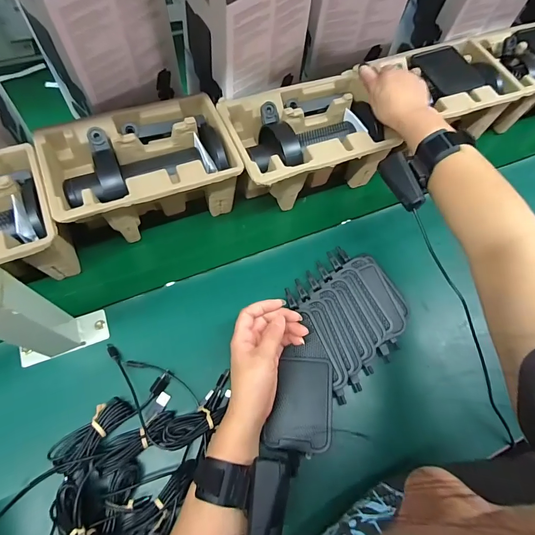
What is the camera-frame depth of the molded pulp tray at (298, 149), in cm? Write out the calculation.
Edge pixels: (244, 189), (400, 138)
True size parallel to the image plane ≈ 24.4 cm
Size in the image = √((400 - 244)² + (189 - 138)²) = 164 px
Focal length ≈ 340 px
Depth = focal length · true size / size in the image = 340 · 24.4 / 164 = 50.6 cm
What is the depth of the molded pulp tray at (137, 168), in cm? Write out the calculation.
Edge pixels: (47, 197), (237, 150)
True size parallel to the image plane ≈ 26.7 cm
Size in the image = √((237 - 47)² + (197 - 150)²) = 196 px
Depth = focal length · true size / size in the image = 340 · 26.7 / 196 = 46.3 cm
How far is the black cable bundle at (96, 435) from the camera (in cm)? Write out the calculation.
Edge pixels: (54, 467), (127, 400)
True size parallel to the image plane ≈ 10.8 cm
Size in the image = √((127 - 54)² + (467 - 400)²) = 99 px
Depth = focal length · true size / size in the image = 340 · 10.8 / 99 = 37.1 cm
